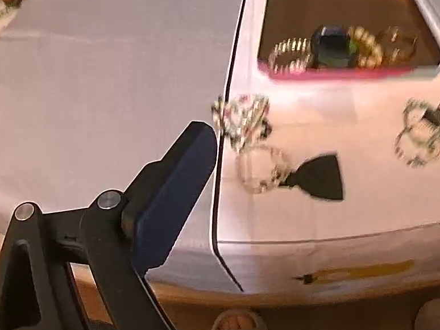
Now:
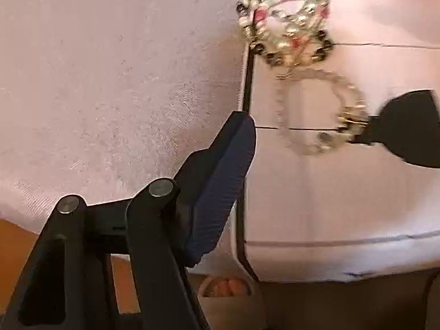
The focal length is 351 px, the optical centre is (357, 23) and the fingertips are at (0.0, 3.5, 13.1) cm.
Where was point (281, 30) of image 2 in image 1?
[238, 121]
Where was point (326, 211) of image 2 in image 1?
[262, 224]
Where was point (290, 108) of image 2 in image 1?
[244, 167]
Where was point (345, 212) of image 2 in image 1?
[274, 225]
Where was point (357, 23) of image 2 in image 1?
[289, 112]
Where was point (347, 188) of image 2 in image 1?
[275, 212]
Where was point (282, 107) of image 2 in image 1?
[239, 166]
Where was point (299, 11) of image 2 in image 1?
[250, 108]
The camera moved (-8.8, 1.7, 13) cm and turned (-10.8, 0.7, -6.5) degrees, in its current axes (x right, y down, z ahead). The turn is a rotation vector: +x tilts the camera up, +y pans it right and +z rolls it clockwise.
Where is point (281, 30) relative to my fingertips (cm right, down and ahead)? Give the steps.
Same point in image 1: (238, 121)
Lens distortion: too large to triangulate
Depth ≈ 22.7 cm
Right of the camera = (x − centre x) × depth ÷ focal length = (281 − 357) × 22.7 ÷ 351 = -4.9 cm
Down from the camera = (y − centre y) × depth ÷ focal length = (30 − 23) × 22.7 ÷ 351 = 0.5 cm
From the fingertips = (right, down, depth) − fingertips = (-4.9, 0.5, 22.7) − (0.0, 3.5, 13.1) = (-4.9, -3.0, 9.6) cm
Would closing now pinch that exact spot? no
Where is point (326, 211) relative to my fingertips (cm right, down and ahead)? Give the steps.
Same point in image 1: (262, 224)
Lens distortion: too large to triangulate
Depth ≈ 16.2 cm
Right of the camera ≈ -1.6 cm
Down from the camera ≈ 9.7 cm
From the fingertips = (right, down, depth) − fingertips = (-1.6, 9.7, 16.2) − (0.0, 3.5, 13.1) = (-1.6, 6.2, 3.1) cm
Would closing now pinch that exact spot? no
